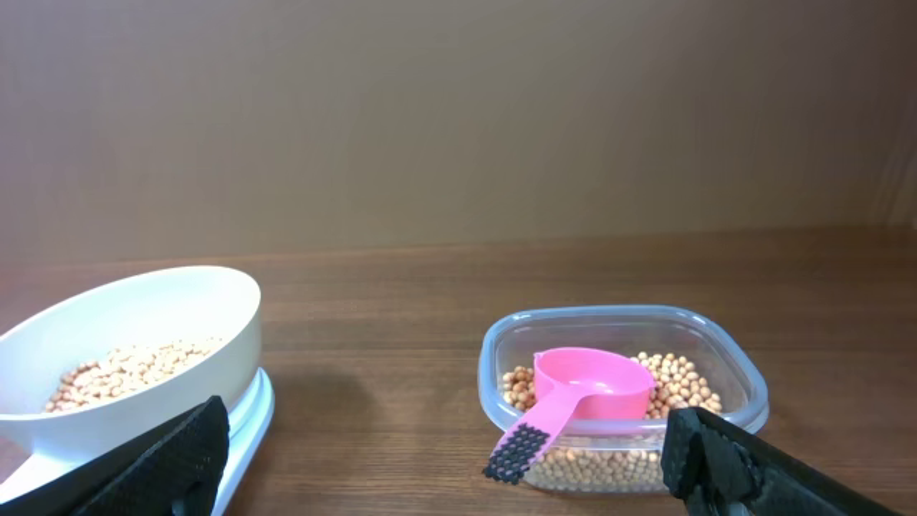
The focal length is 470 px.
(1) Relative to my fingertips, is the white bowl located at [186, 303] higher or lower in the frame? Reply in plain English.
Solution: In the frame, the white bowl located at [186, 303] appears higher than the fingertips.
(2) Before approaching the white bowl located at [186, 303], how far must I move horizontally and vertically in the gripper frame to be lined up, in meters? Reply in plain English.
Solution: The in-plane displacement from the gripper axis to the white bowl located at [186, 303] amounts to 0.220 m to the left and 0.120 m down.
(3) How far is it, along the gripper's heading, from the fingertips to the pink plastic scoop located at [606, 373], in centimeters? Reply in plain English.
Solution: The approach depth from the fingertips to the pink plastic scoop located at [606, 373] is about 18.6 cm.
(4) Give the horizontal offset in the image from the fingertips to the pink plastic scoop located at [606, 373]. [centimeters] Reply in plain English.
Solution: The side offset from the fingertips to the pink plastic scoop located at [606, 373] works out to 10.4 cm to the right.
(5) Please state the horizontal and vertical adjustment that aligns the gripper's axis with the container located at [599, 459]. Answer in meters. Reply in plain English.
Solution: To center the container located at [599, 459] on the tool axis, the gripper moves 0.080 m to the right and 0.137 m down.
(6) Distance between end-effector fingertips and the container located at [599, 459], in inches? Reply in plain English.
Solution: From the end effector fingertips to the container located at [599, 459] it is 7.7 in.
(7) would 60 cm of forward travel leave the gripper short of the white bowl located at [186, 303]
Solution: no
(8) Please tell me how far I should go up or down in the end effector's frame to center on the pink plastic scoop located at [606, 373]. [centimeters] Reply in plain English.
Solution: The up/down offset of the pink plastic scoop located at [606, 373] from the tool axis, in the gripper's frame, is 13.4 cm down.
